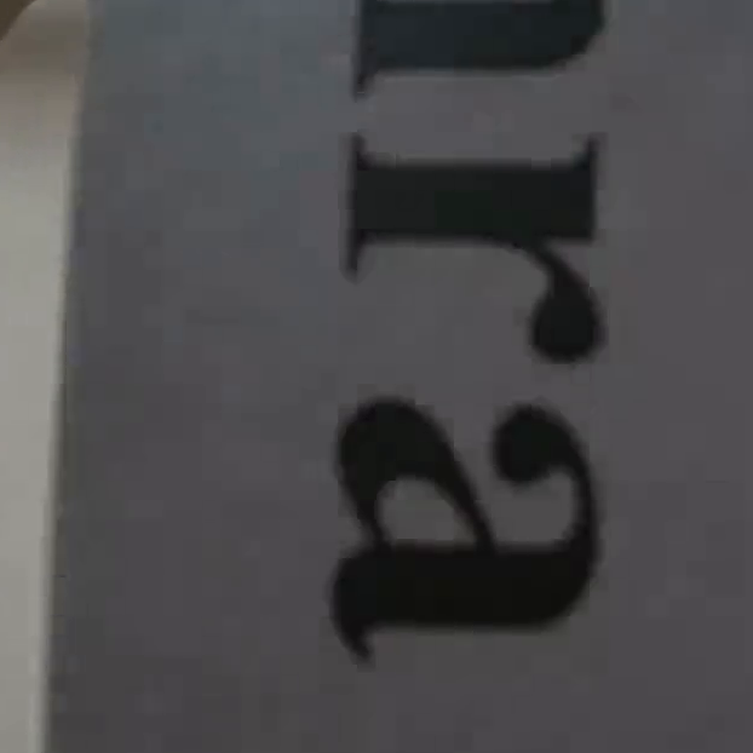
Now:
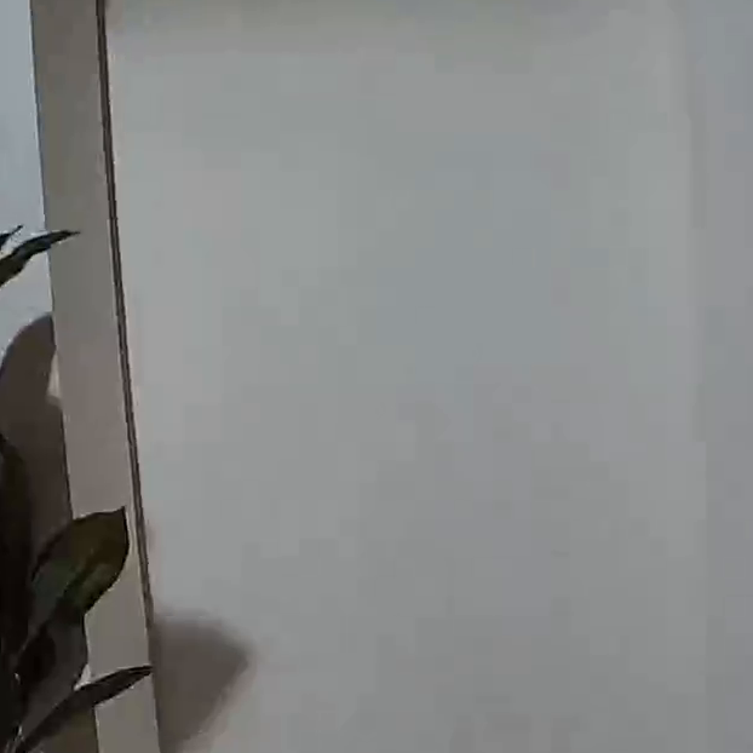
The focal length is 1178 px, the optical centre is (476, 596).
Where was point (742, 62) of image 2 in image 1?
hidden
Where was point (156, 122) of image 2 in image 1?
out of view
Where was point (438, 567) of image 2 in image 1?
out of view
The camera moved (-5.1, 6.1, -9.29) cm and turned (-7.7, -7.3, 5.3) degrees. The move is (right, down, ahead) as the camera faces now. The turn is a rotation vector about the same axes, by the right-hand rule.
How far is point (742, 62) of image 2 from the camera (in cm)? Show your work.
Match in image 1: hidden, so can't triangulate
Depth ≈ 129.2 cm
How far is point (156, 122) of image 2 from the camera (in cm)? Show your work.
Match in image 1: out of view, so can't triangulate
Depth ≈ 158.2 cm
